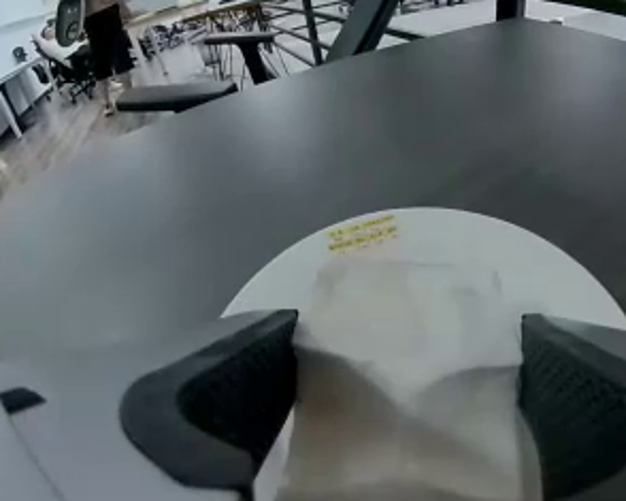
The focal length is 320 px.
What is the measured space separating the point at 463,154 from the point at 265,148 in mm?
170

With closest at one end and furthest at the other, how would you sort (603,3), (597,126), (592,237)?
(592,237)
(597,126)
(603,3)

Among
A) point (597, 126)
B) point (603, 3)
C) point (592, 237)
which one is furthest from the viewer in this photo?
point (603, 3)

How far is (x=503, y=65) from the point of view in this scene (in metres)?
0.299

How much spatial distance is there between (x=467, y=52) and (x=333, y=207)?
333mm

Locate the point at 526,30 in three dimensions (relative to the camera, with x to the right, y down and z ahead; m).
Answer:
(0.348, -0.363, 0.375)

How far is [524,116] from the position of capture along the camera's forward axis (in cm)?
22.2

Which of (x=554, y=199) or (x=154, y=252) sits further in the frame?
(x=154, y=252)

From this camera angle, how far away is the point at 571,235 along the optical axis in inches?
5.64

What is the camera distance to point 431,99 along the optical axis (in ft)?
0.904

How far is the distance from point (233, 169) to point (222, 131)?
8.1 cm

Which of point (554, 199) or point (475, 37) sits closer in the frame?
point (554, 199)

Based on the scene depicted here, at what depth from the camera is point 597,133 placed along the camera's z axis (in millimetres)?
184

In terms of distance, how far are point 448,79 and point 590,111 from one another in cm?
15.8

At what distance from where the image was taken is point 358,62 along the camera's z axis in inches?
15.12

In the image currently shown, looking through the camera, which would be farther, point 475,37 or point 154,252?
point 475,37

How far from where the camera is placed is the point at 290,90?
0.359m

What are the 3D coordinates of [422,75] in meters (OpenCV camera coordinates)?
(0.119, -0.198, 0.315)

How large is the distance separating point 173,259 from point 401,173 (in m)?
0.163

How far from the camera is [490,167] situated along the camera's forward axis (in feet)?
0.636

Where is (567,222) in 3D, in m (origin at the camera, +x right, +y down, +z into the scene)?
(0.144, -0.009, 0.149)

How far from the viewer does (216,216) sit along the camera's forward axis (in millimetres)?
237

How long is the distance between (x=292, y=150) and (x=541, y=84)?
27.2 cm
